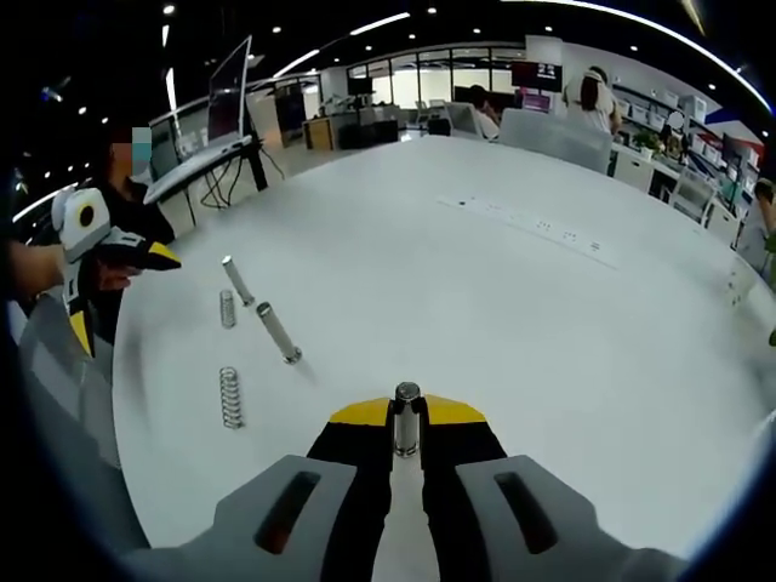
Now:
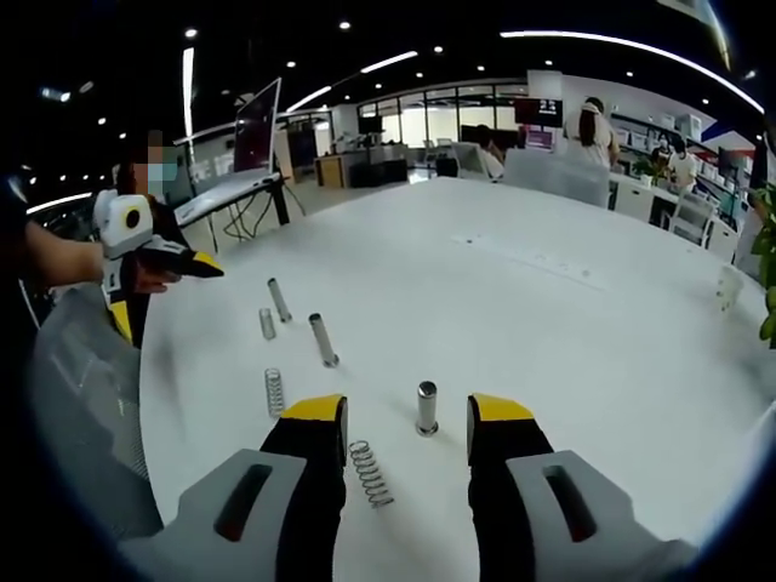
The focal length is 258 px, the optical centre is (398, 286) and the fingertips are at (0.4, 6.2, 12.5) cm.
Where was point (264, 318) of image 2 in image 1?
[225, 301]
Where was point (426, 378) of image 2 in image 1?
[406, 379]
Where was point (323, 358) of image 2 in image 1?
[283, 353]
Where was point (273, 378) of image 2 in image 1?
[229, 378]
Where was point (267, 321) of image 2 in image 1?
[228, 306]
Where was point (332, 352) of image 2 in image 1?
[292, 345]
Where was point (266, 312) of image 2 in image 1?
[227, 294]
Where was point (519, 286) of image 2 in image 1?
[519, 259]
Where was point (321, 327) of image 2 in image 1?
[275, 320]
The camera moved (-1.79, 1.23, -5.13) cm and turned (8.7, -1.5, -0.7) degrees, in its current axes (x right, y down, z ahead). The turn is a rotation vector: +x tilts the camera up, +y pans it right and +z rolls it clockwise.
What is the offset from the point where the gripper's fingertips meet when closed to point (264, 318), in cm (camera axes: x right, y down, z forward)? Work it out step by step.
In image 1: (225, 301)
Lens distortion: too large to triangulate
Estimated depth ≈ 29.6 cm
Right of the camera ≈ -17.0 cm
Down from the camera ≈ 4.0 cm
From the fingertips = (right, down, depth) - fingertips = (-17.0, 4.0, 29.6) - (0.4, 6.2, 12.5) = (-17.4, -2.2, 17.1) cm
If I closed now, would that point be between the fingertips? no
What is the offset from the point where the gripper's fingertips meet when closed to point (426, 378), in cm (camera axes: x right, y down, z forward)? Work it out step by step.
In image 1: (406, 379)
Lens distortion: small
Without the rotation = (406, 379) rotated by (-8.7, 1.5, 0.7) degrees = (412, 426)
Parallax in y = 426 - 378 = 48 px
Pixels from centre = 426 - 286 = 140 px
Depth = (focal length · move down - pixels from centre · move ahead) / parallax = (258 · 1.23 - 140 · (-5.13)) / 48 = (317.34 - (-718.2)) / 48 = 1035.54 / 48 = 21.6 cm
Right of the camera ≈ 2.5 cm
Down from the camera ≈ 8.2 cm
From the fingertips = (right, down, depth) - fingertips = (2.5, 8.2, 21.6) - (0.4, 6.2, 12.5) = (2.1, 2.0, 9.1) cm
If I closed now, would that point be between the fingertips? no
